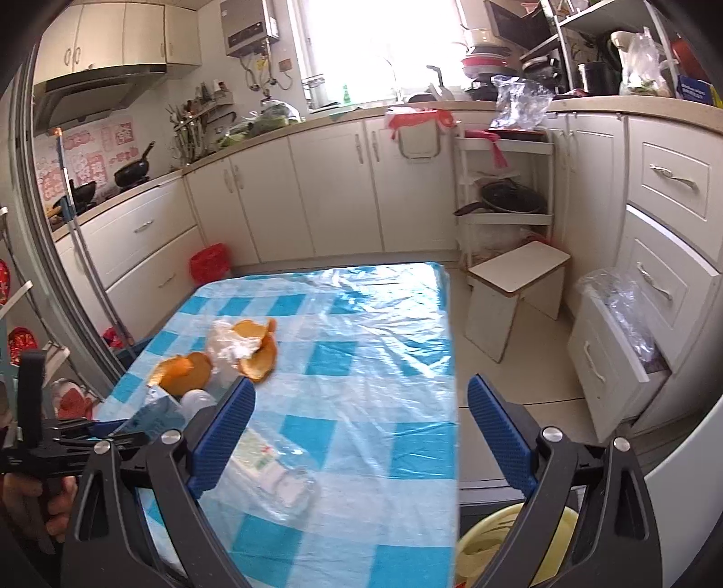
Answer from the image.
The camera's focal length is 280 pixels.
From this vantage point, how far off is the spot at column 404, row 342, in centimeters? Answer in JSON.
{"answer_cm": 32.3}
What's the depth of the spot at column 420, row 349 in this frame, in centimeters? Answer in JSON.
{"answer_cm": 30.8}
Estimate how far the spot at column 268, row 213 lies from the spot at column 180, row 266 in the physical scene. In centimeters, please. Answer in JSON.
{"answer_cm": 61.0}
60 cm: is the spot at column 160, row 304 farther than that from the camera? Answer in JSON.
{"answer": true}
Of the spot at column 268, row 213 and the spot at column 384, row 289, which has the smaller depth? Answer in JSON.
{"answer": "spot at column 384, row 289"}
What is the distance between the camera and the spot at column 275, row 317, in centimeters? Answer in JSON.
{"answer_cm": 41.9}
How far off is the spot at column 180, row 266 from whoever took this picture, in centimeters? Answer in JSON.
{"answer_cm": 135.3}
